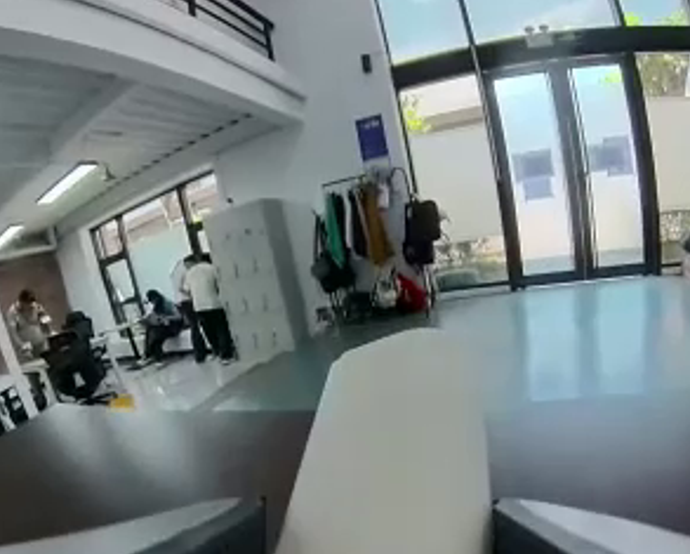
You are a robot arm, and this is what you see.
lens-to-surface at (241, 34) distance (meters) = 3.55
est. distance the surface at (288, 90) to the surface at (594, 104) (meters) = 3.32
the surface at (260, 53) range from camera (meters) = 3.83
